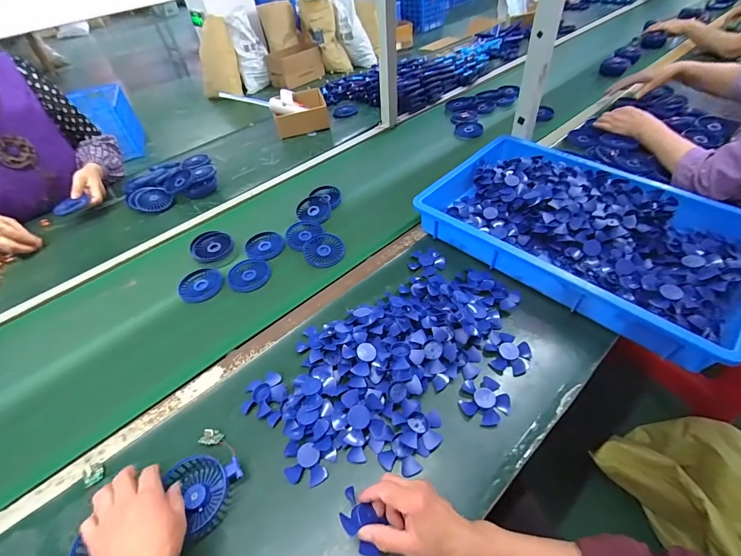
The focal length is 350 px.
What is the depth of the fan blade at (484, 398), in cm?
52.9
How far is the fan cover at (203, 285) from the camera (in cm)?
73.8
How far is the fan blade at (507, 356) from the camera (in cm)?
57.8
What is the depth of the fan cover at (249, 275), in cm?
74.7
